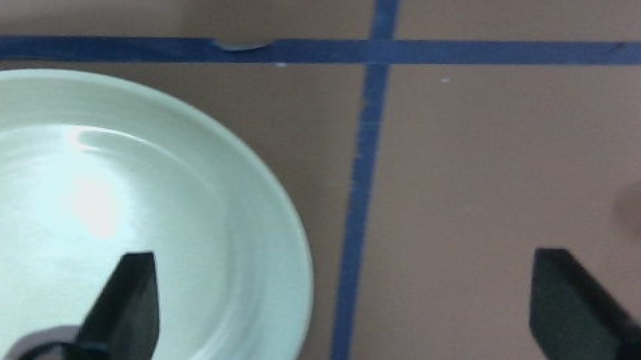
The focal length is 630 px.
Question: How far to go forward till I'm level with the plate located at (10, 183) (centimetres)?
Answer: About 6.2 cm.

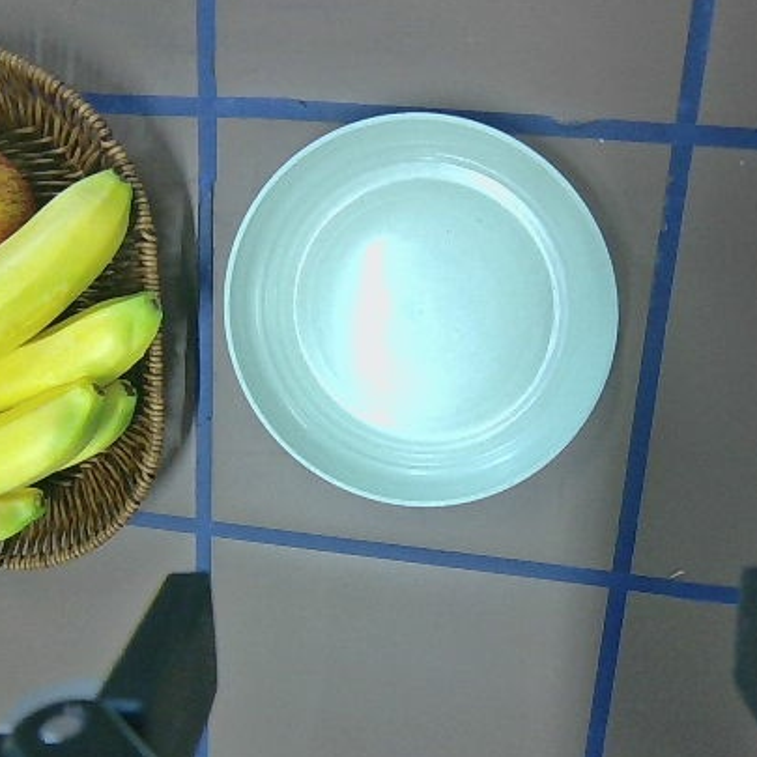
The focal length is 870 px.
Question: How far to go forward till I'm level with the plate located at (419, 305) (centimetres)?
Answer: About 29.8 cm.

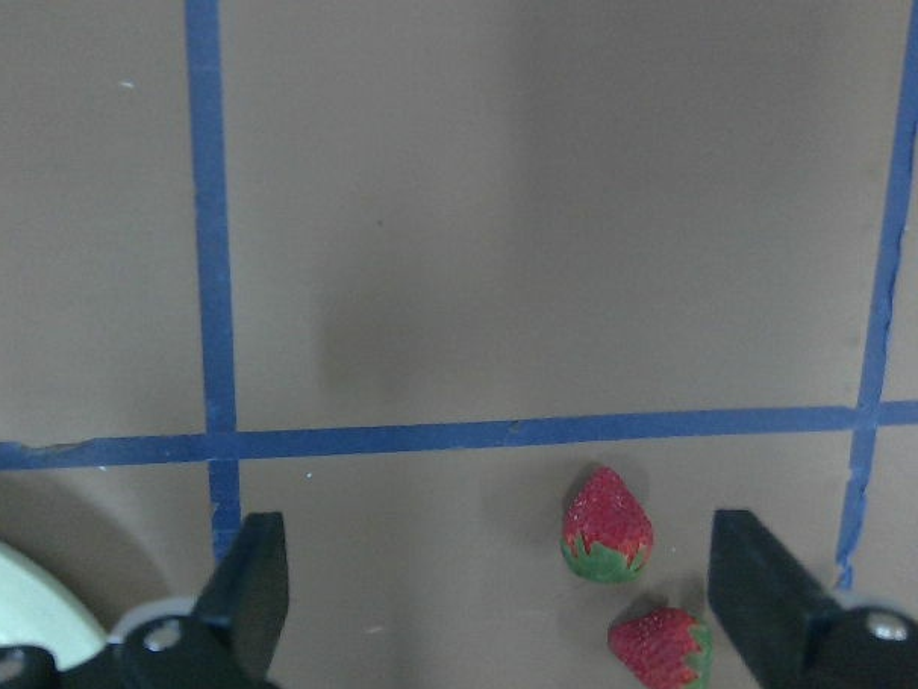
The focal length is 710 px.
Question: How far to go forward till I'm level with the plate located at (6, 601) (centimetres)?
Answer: About 5.0 cm.

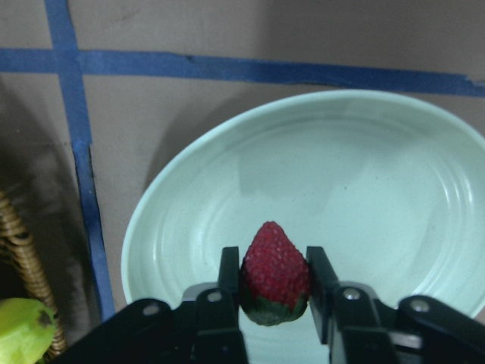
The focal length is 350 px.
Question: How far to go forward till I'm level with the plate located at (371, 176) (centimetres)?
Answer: About 2.1 cm.

